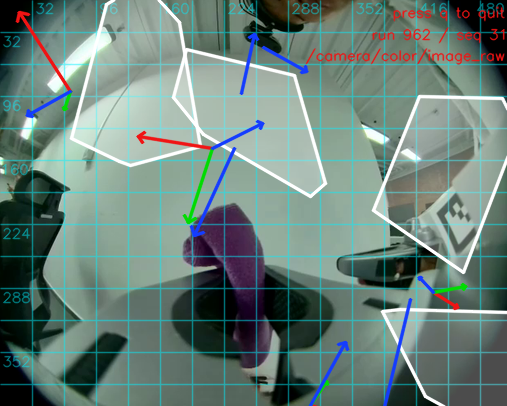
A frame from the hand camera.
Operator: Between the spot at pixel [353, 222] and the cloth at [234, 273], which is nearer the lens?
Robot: cloth at [234, 273]
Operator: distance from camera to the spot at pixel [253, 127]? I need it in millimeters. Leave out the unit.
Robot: 543
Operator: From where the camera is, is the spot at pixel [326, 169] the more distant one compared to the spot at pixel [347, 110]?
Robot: no
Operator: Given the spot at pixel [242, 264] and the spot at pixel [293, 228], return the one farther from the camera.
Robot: spot at pixel [293, 228]
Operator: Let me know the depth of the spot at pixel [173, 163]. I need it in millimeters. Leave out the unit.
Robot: 476
